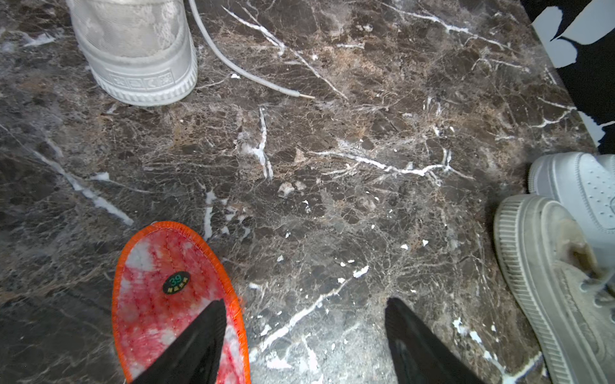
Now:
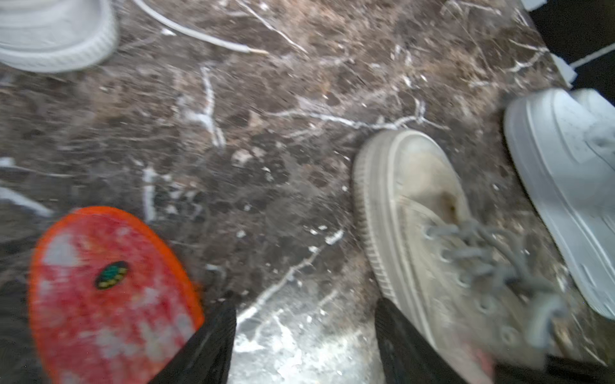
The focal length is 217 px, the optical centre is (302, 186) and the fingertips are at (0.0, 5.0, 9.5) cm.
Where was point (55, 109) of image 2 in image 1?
[144, 136]
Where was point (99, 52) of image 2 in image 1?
[183, 92]
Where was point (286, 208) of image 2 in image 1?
[320, 239]
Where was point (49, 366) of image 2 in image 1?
[121, 355]
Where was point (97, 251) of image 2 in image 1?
[167, 260]
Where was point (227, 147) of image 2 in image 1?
[274, 179]
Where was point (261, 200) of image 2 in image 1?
[299, 230]
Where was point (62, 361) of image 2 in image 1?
[132, 352]
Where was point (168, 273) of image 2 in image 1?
[219, 287]
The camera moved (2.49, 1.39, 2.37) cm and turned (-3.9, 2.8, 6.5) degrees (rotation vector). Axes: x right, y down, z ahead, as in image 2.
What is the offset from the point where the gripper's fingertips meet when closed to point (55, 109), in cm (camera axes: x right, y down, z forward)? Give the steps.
Same point in image 1: (144, 136)
Lens distortion: small
With the camera's turn undone = (144, 136) rotated by (3.9, -2.8, -6.5) degrees = (119, 138)
Shift in x = 119 - 55 = 64 px
Pixels from centre = 119 - 302 = -183 px
Depth = (focal length × move right - pixels from centre × move ahead) / shift = (217 × 2.49 - (-183) × 2.37) / 64 = (540.33 - (-433.71)) / 64 = 974.04 / 64 = 15.2 cm
Right of the camera ≈ -17.4 cm
Down from the camera ≈ -5.1 cm
From the fingertips = (right, down, depth) - fingertips = (-17.4, -5.1, 15.2) - (0.0, 5.0, 9.5) = (-17.4, -10.1, 5.7) cm
Is that point where the fingertips would close? no
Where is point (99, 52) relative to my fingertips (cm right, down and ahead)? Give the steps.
Same point in image 1: (183, 92)
Lens distortion: small
With the camera's turn undone = (183, 92) rotated by (3.9, -2.8, -6.5) degrees = (153, 87)
Shift in x = 153 - 99 = 54 px
Pixels from centre = 153 - 302 = -149 px
Depth = (focal length × move right - pixels from centre × move ahead) / shift = (217 × 2.49 - (-149) × 2.37) / 54 = (540.33 - (-353.13)) / 54 = 893.46 / 54 = 16.5 cm
Right of the camera ≈ -15.5 cm
Down from the camera ≈ -9.6 cm
From the fingertips = (right, down, depth) - fingertips = (-15.5, -9.6, 16.5) - (0.0, 5.0, 9.5) = (-15.5, -14.6, 7.0) cm
Is that point where the fingertips would close? no
